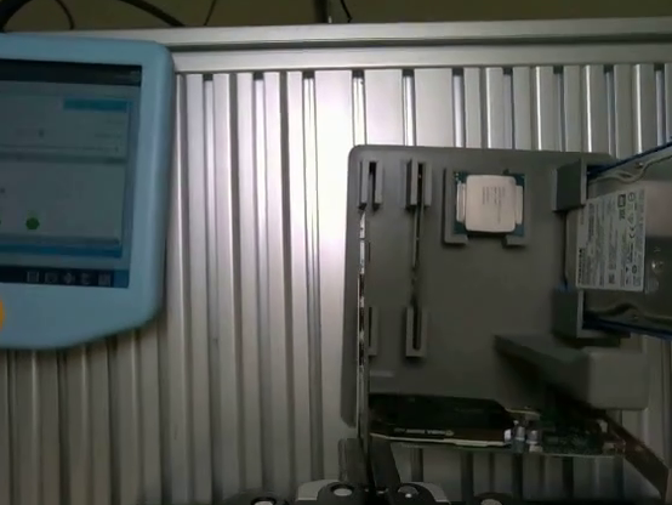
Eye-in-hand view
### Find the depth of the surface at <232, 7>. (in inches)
~50.7 in

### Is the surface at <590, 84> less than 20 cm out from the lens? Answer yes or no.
No

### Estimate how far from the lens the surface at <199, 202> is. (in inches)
~14.9 in

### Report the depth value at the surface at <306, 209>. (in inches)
~15.1 in

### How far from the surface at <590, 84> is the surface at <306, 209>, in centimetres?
~24.8 cm

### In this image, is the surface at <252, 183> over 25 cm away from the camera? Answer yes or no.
Yes

